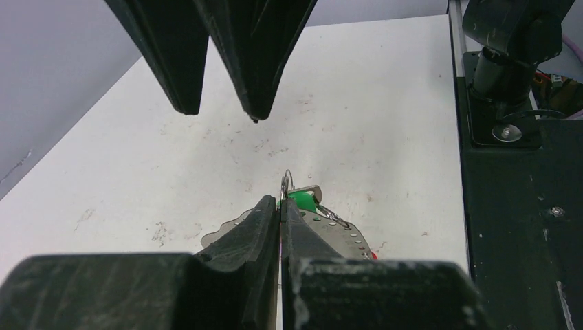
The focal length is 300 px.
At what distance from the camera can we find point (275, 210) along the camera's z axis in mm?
136

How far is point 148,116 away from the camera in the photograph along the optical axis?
565mm

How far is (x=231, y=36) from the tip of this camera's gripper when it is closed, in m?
0.08

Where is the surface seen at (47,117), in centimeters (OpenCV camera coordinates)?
(-49.6, -10.4, 60.2)

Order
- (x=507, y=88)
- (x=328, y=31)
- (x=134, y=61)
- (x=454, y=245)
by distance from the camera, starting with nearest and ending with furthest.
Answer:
(x=454, y=245) < (x=507, y=88) < (x=328, y=31) < (x=134, y=61)

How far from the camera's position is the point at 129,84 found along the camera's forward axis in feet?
2.18

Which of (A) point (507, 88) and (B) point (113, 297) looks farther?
(A) point (507, 88)

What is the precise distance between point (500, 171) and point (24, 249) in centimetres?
62.8

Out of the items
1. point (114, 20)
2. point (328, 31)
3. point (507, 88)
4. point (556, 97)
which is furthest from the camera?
point (114, 20)

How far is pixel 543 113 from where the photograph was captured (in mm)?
344

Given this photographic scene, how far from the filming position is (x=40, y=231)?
433mm

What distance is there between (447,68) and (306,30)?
0.31 metres

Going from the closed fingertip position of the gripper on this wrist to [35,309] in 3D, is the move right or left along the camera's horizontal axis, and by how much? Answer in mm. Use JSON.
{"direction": "left", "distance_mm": 21}

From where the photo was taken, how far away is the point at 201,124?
0.51 m

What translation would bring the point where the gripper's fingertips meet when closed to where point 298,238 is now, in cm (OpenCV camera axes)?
(0.8, 0.4, -5.9)

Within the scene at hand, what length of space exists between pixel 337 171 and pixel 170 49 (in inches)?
10.48

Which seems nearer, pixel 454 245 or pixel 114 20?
pixel 454 245

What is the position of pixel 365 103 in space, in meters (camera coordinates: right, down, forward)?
(0.115, -0.099, 0.453)

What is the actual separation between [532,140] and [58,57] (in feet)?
2.71

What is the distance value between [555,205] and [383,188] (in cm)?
16.5

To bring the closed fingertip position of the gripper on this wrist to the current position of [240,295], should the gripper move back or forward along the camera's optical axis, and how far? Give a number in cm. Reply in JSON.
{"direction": "back", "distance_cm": 9.5}

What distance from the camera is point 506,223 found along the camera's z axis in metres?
0.29

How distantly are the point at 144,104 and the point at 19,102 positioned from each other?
0.720 ft

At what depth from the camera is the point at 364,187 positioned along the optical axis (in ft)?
1.18

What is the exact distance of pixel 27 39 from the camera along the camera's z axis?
1.814ft

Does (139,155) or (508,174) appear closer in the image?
(508,174)

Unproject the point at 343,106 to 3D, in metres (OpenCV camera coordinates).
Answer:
(0.083, -0.096, 0.459)
